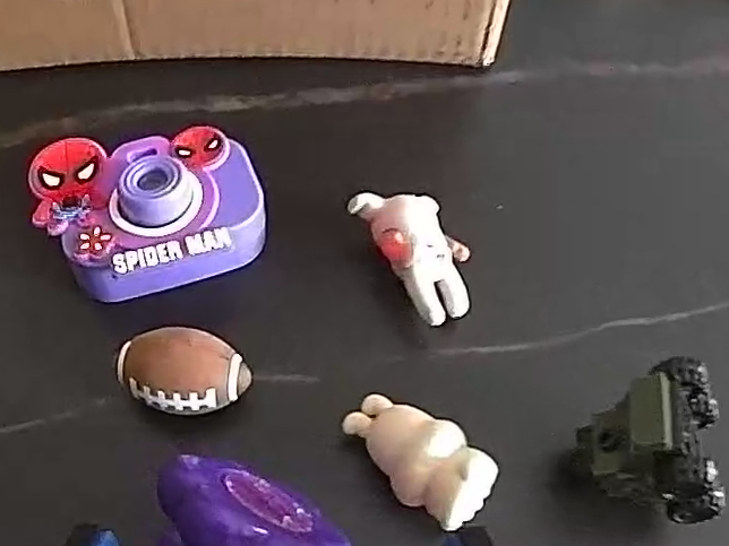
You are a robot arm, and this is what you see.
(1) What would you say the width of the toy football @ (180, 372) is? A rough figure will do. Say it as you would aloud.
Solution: twenty millimetres
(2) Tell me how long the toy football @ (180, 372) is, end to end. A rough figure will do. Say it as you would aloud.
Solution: thirty-one millimetres
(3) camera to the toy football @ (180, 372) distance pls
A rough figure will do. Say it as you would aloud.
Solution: one hundred fifty-six millimetres
